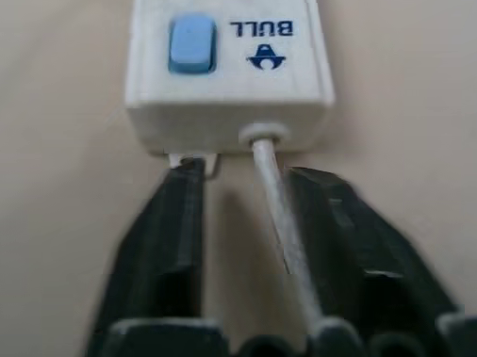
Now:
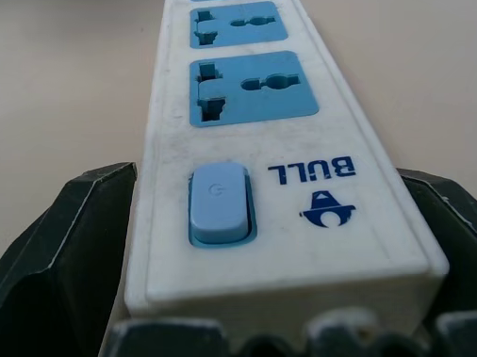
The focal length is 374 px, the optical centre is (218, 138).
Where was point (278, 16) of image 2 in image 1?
out of view
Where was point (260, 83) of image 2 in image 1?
out of view
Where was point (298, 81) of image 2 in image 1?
out of view
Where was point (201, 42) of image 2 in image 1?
out of view
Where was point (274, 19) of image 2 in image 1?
out of view
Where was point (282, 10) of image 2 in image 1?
out of view
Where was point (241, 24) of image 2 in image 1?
out of view
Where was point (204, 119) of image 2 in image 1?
out of view
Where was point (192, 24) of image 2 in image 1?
out of view
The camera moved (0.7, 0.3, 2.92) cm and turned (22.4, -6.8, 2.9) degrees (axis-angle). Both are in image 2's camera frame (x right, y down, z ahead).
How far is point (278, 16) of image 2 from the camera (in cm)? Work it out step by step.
Same point in image 1: out of view, so can't triangulate
Depth by eye ≈ 13.5 cm
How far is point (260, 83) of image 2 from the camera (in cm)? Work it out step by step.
Same point in image 1: out of view, so can't triangulate
Depth by eye ≈ 10.4 cm
